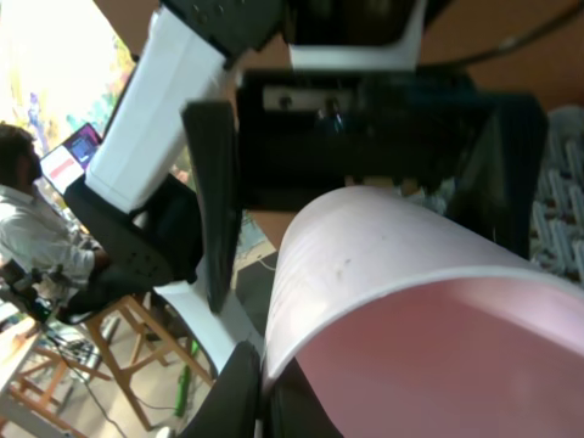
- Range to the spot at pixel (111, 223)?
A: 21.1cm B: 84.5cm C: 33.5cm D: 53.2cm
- C
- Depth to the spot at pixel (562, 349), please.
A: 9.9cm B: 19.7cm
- A
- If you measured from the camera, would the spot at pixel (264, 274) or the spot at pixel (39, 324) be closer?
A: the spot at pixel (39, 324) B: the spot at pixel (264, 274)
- A
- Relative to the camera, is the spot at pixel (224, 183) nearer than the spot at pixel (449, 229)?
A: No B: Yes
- A
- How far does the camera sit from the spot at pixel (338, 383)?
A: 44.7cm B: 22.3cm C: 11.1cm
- C
